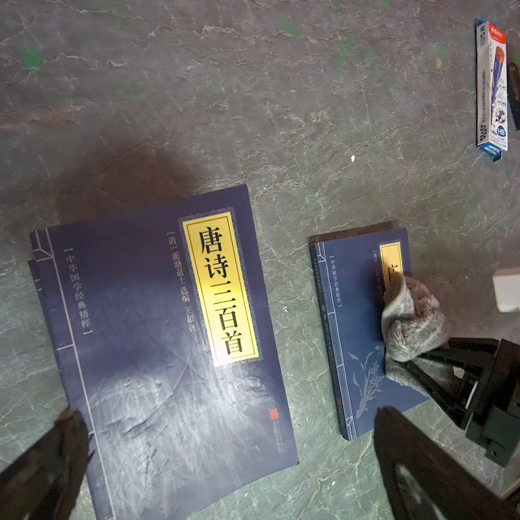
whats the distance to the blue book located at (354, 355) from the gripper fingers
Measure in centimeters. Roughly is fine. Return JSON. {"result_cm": 24}
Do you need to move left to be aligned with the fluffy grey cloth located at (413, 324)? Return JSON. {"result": false}
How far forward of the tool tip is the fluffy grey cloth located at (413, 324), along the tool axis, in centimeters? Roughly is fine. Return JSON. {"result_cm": 16}
